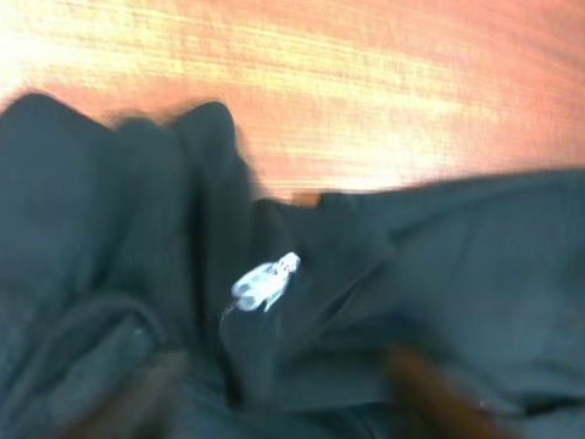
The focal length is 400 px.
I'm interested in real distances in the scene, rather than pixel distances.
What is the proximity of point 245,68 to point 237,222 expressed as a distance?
0.298 feet

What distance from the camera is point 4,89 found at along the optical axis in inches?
6.91

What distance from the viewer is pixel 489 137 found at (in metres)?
0.32

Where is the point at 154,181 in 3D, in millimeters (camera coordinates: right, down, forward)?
(-68, -19, 194)

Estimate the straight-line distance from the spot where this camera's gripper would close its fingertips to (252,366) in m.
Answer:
0.12

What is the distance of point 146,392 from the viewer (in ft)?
0.23

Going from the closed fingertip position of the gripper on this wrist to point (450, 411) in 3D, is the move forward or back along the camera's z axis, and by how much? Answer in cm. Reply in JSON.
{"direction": "back", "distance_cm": 3.3}

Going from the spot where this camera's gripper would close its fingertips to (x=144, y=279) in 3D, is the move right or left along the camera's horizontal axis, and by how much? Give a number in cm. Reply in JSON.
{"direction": "left", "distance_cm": 6.9}

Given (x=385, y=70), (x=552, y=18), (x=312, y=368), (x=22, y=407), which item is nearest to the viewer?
(x=22, y=407)

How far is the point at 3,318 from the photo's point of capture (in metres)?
0.16

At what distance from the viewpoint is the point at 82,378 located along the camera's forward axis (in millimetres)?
172

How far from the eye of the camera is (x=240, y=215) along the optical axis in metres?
0.21

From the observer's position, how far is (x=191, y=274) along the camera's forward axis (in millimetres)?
199

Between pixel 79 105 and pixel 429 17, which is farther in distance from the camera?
pixel 429 17

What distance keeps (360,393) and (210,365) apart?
0.09 m

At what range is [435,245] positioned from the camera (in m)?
0.28

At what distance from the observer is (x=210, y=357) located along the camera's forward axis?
19.9 cm

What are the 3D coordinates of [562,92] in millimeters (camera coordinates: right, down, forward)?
(251, -118, 368)

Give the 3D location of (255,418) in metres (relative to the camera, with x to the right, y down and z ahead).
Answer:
(-0.020, 0.106, 0.208)

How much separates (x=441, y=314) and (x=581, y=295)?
0.551 ft

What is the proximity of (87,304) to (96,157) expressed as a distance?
0.07m

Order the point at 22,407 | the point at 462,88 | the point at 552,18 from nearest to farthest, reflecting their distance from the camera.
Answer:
1. the point at 22,407
2. the point at 462,88
3. the point at 552,18

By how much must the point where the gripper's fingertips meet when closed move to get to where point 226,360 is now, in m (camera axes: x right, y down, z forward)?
(-0.032, 0.038, 0.107)

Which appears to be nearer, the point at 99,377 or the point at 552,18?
the point at 99,377

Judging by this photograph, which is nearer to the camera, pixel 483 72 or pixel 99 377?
pixel 99 377
